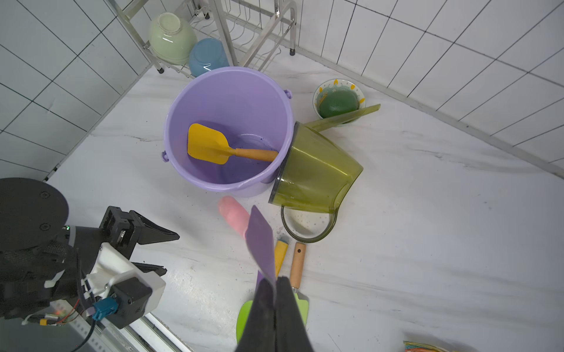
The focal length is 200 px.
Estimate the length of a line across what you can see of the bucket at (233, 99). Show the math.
Actual span ≈ 20.9 cm
Edge pixels: (203, 188), (254, 70)
Span in the image = sqrt((254 - 203)^2 + (188 - 70)^2) = 129 px
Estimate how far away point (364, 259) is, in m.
0.414
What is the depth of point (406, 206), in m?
0.442
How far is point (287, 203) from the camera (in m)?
0.390
